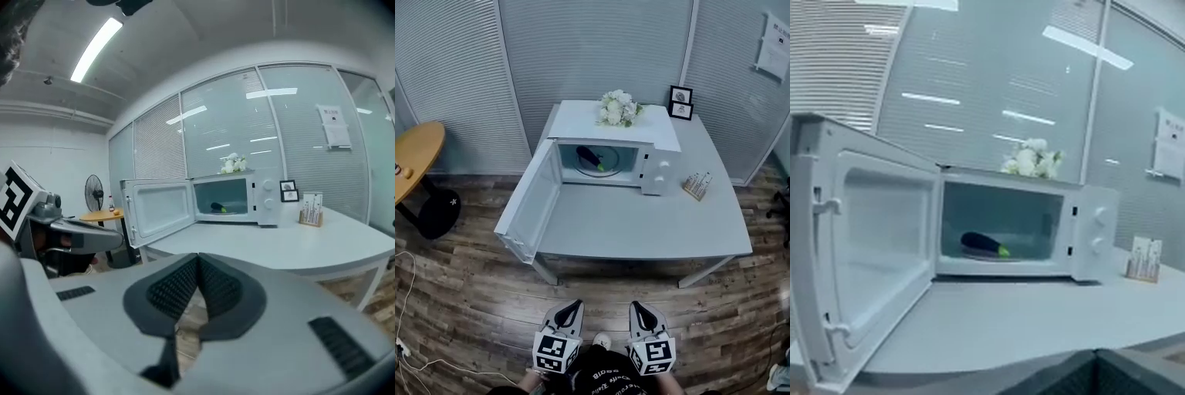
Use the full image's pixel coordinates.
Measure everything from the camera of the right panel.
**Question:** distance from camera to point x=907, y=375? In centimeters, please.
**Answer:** 24.6 cm

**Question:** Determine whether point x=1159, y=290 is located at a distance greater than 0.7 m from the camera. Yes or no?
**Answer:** no

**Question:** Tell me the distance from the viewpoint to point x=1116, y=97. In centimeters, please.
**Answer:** 127.2 cm

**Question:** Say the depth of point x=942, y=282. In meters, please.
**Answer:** 0.544 m

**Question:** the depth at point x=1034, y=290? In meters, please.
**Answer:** 0.507 m

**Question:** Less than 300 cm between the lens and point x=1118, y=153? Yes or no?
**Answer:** yes

